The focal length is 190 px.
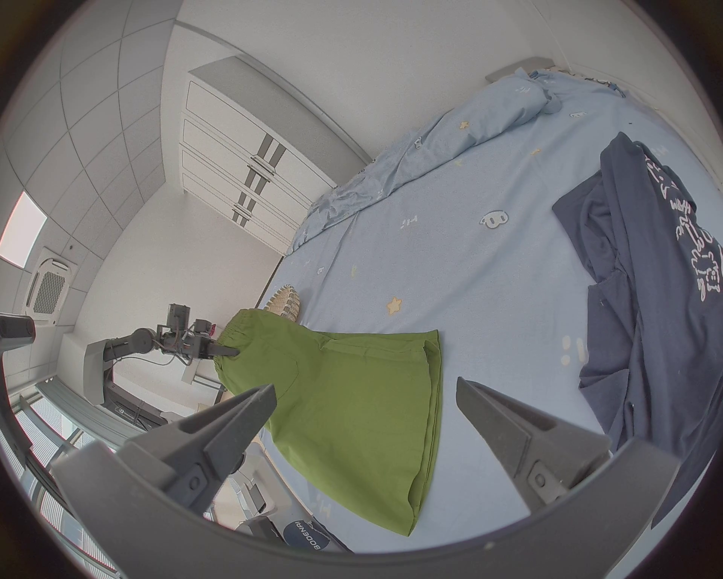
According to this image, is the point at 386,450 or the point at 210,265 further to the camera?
the point at 210,265

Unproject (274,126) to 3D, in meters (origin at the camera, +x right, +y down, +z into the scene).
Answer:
(-0.595, -1.137, 1.039)

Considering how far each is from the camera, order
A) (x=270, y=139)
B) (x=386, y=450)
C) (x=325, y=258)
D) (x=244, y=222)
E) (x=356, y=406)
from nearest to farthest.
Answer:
(x=386, y=450)
(x=356, y=406)
(x=325, y=258)
(x=270, y=139)
(x=244, y=222)

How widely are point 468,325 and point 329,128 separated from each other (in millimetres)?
1879

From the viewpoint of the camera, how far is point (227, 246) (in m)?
2.891

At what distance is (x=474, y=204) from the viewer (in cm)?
34.2

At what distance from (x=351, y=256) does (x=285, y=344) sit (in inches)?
13.23

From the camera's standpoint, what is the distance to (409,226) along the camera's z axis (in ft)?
1.540

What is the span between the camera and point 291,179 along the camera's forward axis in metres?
1.398

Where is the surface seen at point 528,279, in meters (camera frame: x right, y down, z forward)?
(0.223, -0.015, 0.210)

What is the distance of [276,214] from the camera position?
184.7cm

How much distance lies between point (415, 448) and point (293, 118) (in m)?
1.865

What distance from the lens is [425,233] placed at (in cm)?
41.1

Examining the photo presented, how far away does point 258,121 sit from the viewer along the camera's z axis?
3.185 feet

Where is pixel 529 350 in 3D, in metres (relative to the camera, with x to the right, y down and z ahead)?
(0.192, 0.068, 0.172)

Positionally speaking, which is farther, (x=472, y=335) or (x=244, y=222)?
(x=244, y=222)

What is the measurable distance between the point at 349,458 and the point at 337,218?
910 millimetres

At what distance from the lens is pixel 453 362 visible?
0.234 m

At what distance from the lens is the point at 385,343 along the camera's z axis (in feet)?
1.072

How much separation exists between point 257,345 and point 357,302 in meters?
0.250

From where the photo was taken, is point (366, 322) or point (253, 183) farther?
point (253, 183)

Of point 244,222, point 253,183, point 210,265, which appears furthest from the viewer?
point 210,265

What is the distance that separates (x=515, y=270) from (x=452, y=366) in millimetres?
161
